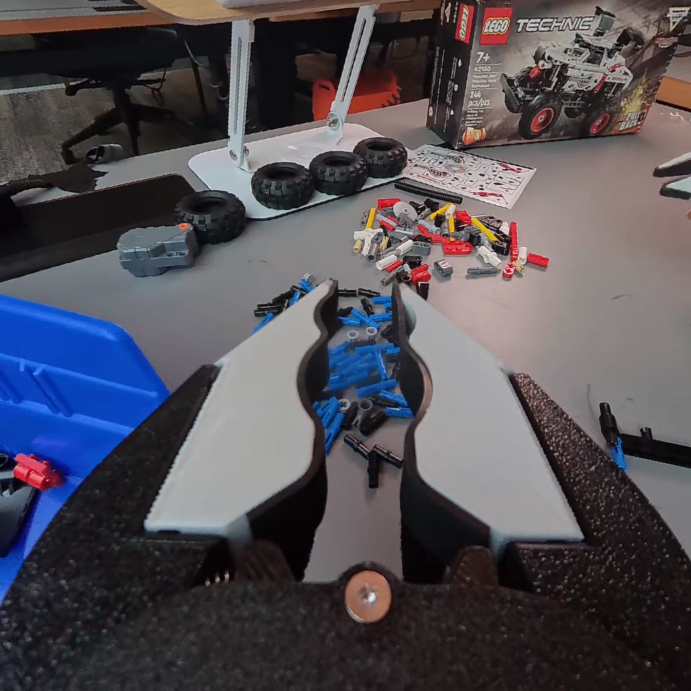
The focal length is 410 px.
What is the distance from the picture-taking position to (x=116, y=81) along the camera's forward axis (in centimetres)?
186.4

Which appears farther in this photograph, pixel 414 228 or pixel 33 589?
pixel 414 228

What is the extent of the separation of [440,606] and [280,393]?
0.05 m

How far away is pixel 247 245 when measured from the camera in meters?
0.34

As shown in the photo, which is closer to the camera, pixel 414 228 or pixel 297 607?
pixel 297 607

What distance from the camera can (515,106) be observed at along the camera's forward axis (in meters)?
0.45

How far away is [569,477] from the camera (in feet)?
0.23

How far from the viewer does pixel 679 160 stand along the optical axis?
235 mm

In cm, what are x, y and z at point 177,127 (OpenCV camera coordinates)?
(-90.2, -119.0, 225.1)

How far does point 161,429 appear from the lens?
0.269 feet

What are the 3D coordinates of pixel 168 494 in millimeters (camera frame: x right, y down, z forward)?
(-29, 24, 70)

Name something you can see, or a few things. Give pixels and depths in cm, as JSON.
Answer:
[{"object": "grey motor block", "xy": [156, 251], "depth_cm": 30.1}, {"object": "grey desk", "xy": [672, 344], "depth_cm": 25.9}, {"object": "sticker sheet", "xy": [470, 174], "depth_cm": 42.9}, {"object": "blue bin", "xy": [6, 366], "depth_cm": 15.6}]

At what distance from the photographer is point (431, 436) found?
79 millimetres

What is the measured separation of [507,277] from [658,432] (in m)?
0.14

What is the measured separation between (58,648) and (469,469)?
6.1 centimetres

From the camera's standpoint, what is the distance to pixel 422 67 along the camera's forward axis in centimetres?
230.4

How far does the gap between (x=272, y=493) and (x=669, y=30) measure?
2.086 ft
